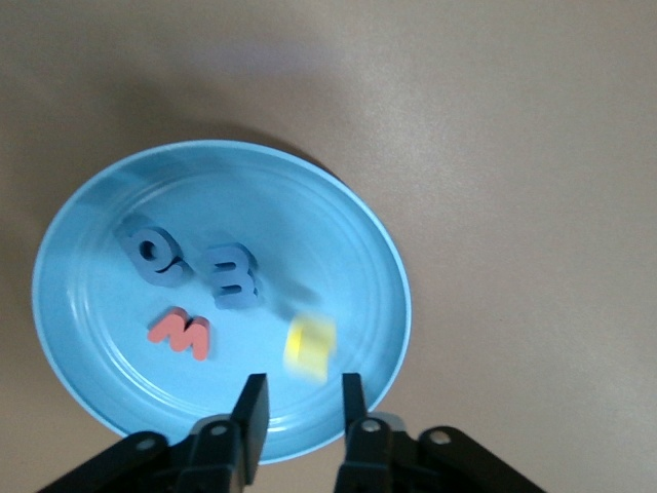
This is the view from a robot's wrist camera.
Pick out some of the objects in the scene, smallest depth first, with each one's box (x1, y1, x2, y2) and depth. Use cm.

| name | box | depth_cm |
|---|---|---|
| blue foam letter | [121, 227, 187, 287] | 21.3 |
| blue foam letter | [205, 243, 258, 309] | 21.5 |
| blue plate | [33, 141, 411, 463] | 21.5 |
| yellow block | [284, 314, 337, 383] | 21.9 |
| red foam letter | [148, 307, 209, 361] | 22.5 |

